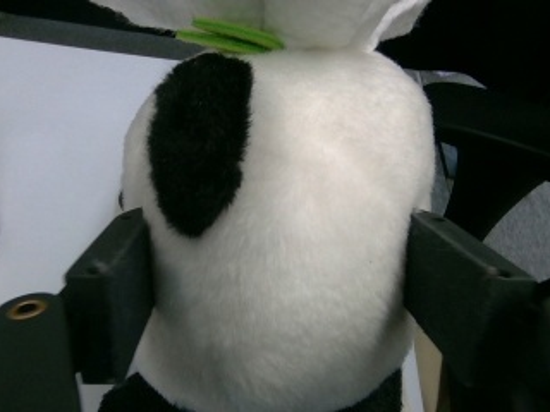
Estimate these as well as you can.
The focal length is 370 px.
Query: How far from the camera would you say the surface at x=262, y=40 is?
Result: approximately 0.104 meters
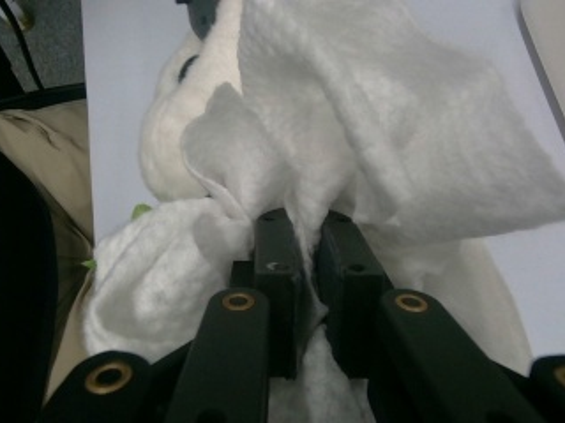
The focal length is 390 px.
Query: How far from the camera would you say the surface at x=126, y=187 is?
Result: approximately 0.249 meters
